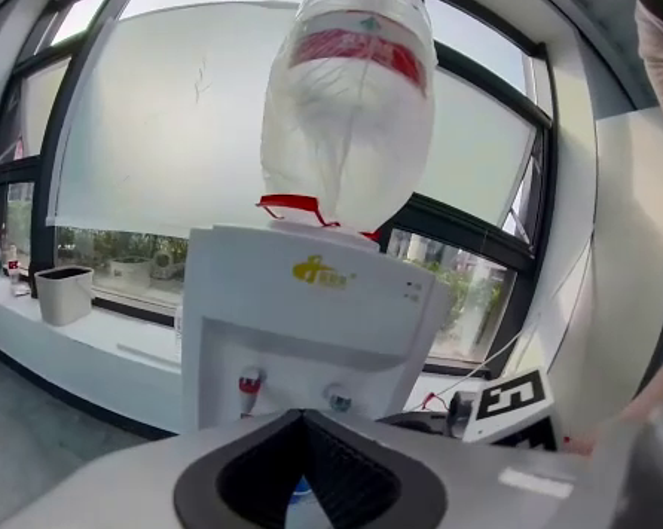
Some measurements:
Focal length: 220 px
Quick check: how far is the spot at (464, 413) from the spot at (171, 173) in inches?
46.4 inches.
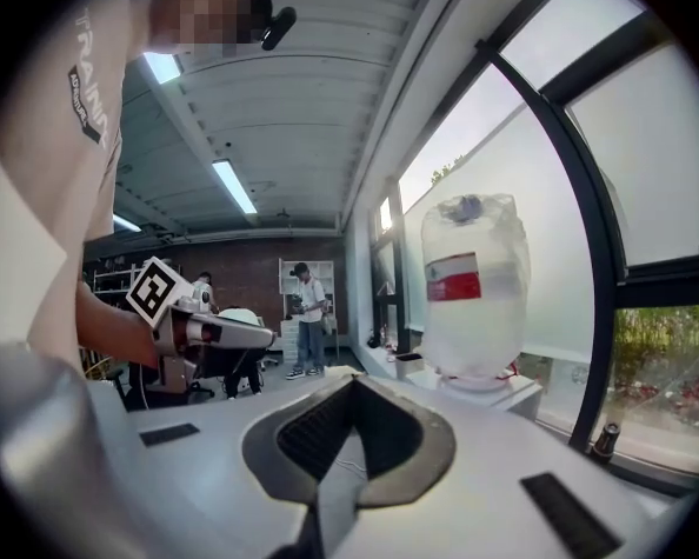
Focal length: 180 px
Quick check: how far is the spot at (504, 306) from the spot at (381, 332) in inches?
95.8 inches.
